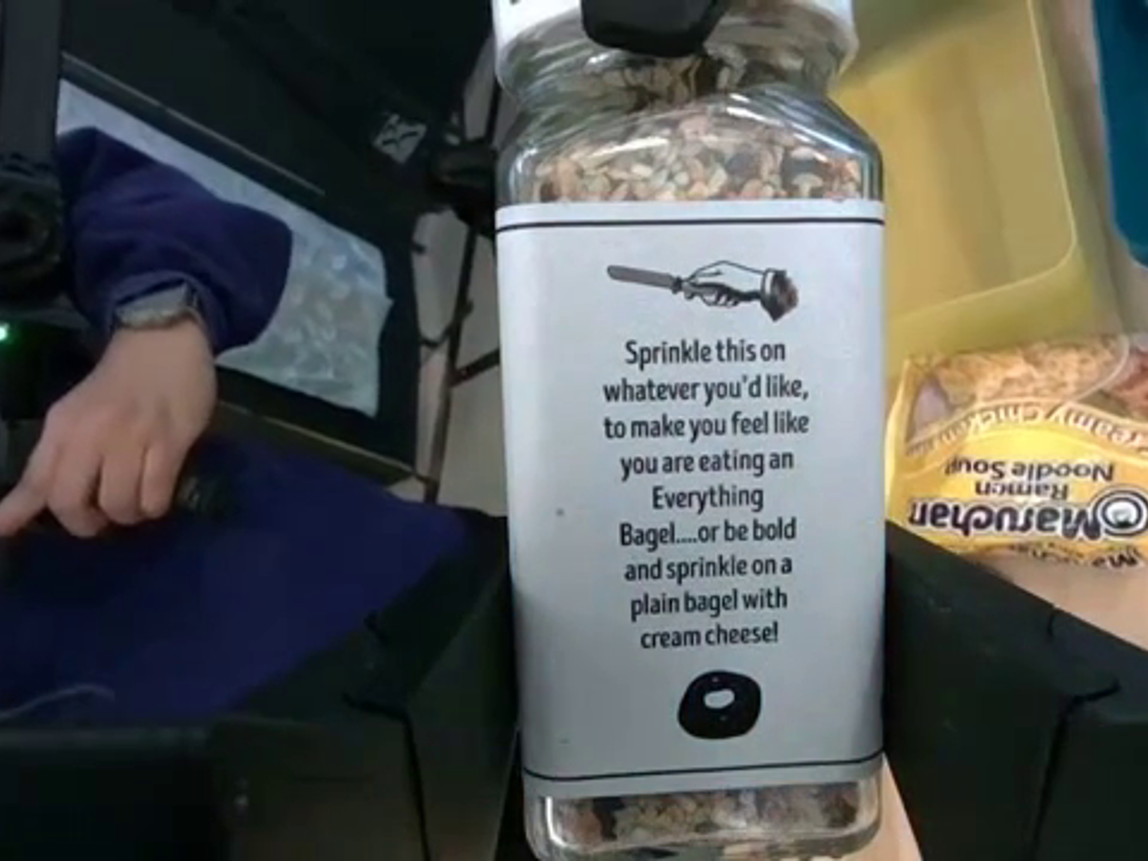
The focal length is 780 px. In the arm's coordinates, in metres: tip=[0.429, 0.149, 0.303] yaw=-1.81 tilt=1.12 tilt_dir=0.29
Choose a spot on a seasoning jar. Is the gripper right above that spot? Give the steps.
Seasoning jar: at (692, 216)
Where the gripper would land: (704, 557)
Offset right in the image ≈ 0.029 m
Offset up in the image ≈ 0.020 m
Image right, in the arm's axes = (cos(yaw), sin(yaw)) = (cos(-1.81), sin(-1.81)) = (-0.237, -0.972)
Image up, in the arm's axes = (-sin(yaw), cos(yaw)) = (0.972, -0.237)
Move = offset right · image right + offset up · image up = 0.029 · (-0.237, -0.972) + 0.020 · (0.972, -0.237) = (0.013, -0.033) m
Target = tip + move = (0.429, 0.149) + (0.013, -0.033) = (0.442, 0.116) m
Distance to move = √(0.013² + (-0.033)²) = 0.035 m
Lined up (within 0.02 m)? 0.035 ≥ 0.02, so no
